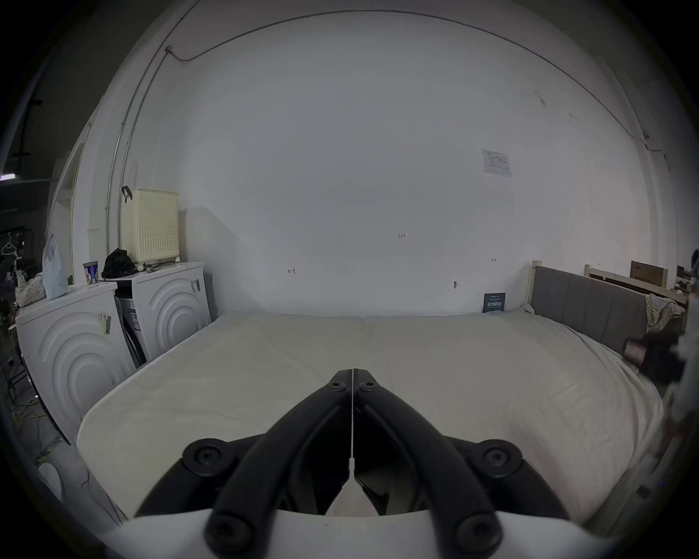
what is distance of pixel column 387, row 208 to the camera
[1] 2.40 m [2] 1.11 m
2
Work out how far pixel column 314, row 363 is from the camera's viewpoint.
[1] 0.39 m [2] 0.69 m
2
What depth would a depth sensor at the camera report for pixel column 282, row 316?
[1] 1.14 m [2] 2.41 m
1
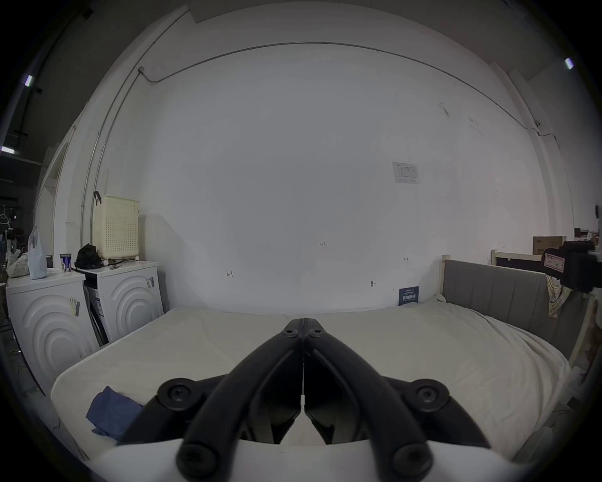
what is distance of pixel column 430, row 214 to the camera
[1] 0.34 m [2] 0.51 m [3] 1.14 m [4] 0.77 m
3
Work out how far pixel column 193, row 269 is from the camera's viewpoint.
[1] 0.66 m [2] 2.14 m [3] 3.86 m [4] 1.19 m
4
What depth would a depth sensor at the camera report for pixel column 389, row 350?
[1] 0.61 m [2] 0.35 m [3] 1.06 m
1
